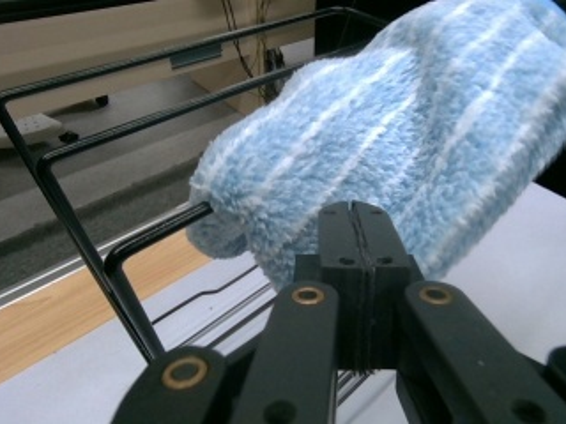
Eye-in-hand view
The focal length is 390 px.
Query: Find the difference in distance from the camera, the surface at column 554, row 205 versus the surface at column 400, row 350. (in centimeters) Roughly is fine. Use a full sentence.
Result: The distance from the camera to the surface at column 554, row 205 exceeds that to the surface at column 400, row 350 by 42 centimeters.
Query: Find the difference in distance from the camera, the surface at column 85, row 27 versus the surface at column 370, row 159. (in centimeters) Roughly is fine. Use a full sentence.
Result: The distance from the camera to the surface at column 85, row 27 exceeds that to the surface at column 370, row 159 by 103 centimeters.
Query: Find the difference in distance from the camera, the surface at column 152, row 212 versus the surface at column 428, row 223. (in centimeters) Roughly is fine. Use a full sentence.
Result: The distance from the camera to the surface at column 152, row 212 exceeds that to the surface at column 428, row 223 by 124 centimeters.
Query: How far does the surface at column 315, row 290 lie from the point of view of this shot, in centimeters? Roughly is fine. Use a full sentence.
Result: The surface at column 315, row 290 appears at a camera distance of 7 centimeters.
